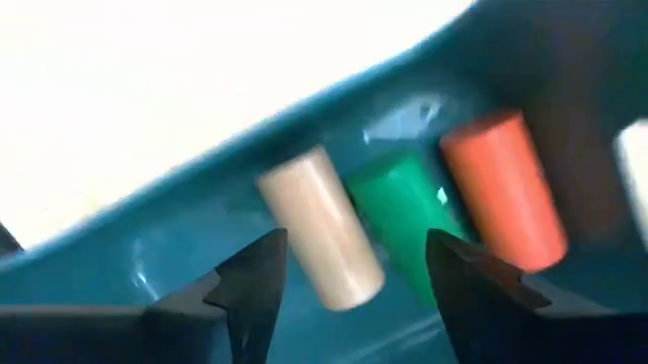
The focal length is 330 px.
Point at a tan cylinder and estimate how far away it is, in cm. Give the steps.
Location: (300, 187)
Edges: (292, 248), (357, 217)
Size in pixels = √((357 − 292)² + (248 − 217)²) = 72 px
Actual size ≈ 2.9 cm
Depth = focal length × actual size ÷ size in pixels = 330 × 2.9 ÷ 72 = 13.3 cm
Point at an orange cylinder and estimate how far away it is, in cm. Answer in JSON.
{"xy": [489, 152], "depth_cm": 13.0}
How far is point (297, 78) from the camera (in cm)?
14.1
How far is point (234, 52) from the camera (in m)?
0.138
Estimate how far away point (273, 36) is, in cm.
13.7
